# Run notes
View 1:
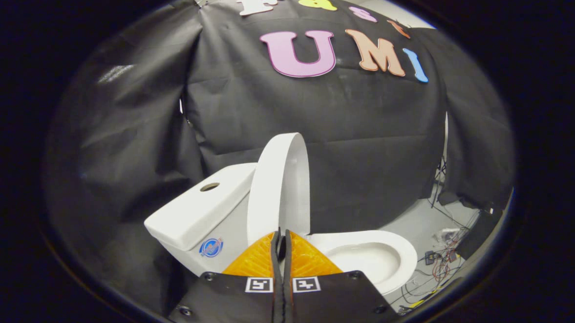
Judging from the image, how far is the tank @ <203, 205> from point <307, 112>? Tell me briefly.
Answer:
The distance is about 53.5 centimetres.
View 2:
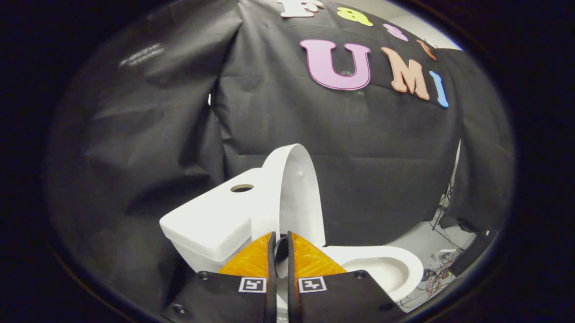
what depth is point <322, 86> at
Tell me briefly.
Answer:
About 57.7 centimetres.
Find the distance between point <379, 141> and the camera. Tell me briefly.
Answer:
Somewhere near 61.3 centimetres.
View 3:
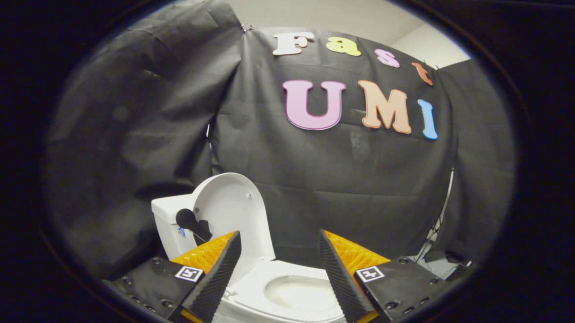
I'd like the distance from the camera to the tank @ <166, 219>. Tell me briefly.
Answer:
Looks like 24.5 centimetres.
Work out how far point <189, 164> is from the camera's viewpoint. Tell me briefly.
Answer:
I'd say 56.7 centimetres.
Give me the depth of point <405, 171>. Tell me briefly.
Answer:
Its depth is about 67.7 centimetres.
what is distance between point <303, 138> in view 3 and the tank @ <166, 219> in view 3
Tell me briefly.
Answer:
It comes to 65.2 centimetres.
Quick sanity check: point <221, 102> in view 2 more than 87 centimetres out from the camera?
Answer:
No
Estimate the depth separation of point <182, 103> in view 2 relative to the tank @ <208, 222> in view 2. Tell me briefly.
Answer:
Depth difference is 16.4 centimetres.
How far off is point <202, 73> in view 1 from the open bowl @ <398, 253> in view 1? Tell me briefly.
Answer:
Roughly 104.5 centimetres.
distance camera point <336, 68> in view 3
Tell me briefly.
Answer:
It's about 72.6 centimetres away.
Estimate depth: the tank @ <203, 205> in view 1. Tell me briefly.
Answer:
It's about 23.1 centimetres away.
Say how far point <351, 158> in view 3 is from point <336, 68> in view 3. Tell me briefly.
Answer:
I get 59.4 centimetres.
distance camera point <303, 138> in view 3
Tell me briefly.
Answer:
Close to 74.2 centimetres.
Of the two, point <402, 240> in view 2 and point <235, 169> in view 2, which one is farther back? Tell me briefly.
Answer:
Point <402, 240> in view 2, it's more distant.
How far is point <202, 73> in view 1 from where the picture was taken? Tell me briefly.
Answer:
51.9 centimetres.
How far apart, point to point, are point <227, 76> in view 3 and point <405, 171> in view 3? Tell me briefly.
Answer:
roughly 110.3 centimetres
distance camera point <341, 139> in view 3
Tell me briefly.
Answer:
Looks like 72.0 centimetres.
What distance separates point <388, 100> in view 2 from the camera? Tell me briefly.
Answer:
57.2 centimetres, roughly.
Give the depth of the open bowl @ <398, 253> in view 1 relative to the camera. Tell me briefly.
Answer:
Approximately 30.3 centimetres.
